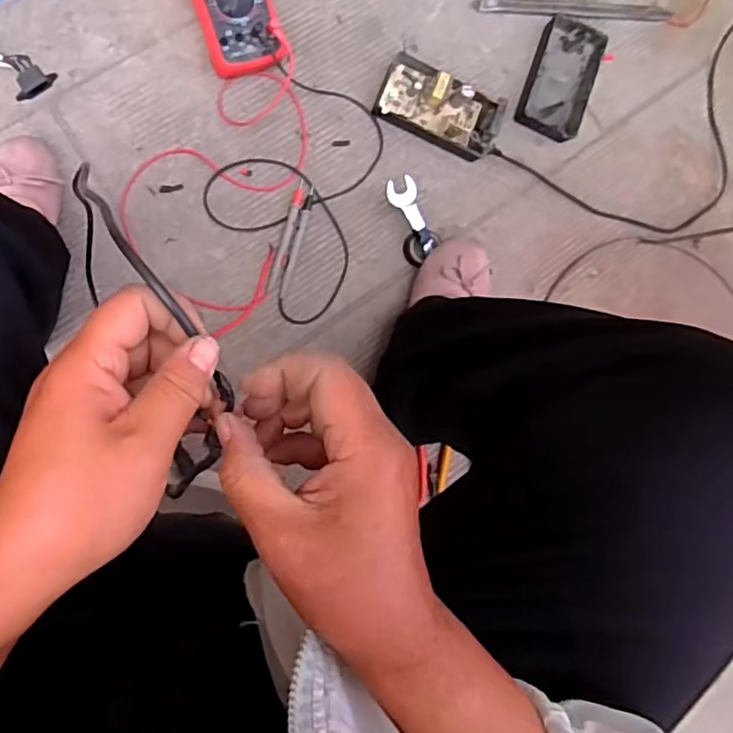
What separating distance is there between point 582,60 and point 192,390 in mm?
788

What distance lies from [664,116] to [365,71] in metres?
0.416

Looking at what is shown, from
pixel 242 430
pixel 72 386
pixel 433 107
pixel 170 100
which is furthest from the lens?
pixel 433 107

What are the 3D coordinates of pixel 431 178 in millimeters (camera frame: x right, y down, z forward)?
(76, -240, 773)

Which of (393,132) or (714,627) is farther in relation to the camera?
(393,132)

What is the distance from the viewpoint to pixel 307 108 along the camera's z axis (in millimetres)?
721

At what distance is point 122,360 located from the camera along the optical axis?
24.4 centimetres

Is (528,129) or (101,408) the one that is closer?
(101,408)

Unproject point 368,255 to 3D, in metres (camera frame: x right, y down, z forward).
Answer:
(-0.002, -0.140, 0.751)

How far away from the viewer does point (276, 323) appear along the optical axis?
0.716 metres

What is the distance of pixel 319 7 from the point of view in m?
0.724

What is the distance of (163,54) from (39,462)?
0.613 metres

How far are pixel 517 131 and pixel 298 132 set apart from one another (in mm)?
288

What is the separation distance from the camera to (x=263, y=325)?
27.93 inches

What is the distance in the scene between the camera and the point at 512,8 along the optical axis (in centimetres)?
78.2

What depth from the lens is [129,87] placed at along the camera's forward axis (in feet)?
2.144

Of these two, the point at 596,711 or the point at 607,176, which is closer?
the point at 596,711

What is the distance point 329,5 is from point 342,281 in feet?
1.144

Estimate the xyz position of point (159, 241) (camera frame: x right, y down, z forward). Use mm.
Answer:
(-240, -145, 669)

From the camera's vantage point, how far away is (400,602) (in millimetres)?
264

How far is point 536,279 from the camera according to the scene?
2.699ft

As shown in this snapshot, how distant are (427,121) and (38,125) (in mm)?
463

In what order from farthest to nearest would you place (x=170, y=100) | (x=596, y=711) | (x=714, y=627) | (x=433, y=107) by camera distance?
1. (x=433, y=107)
2. (x=170, y=100)
3. (x=714, y=627)
4. (x=596, y=711)
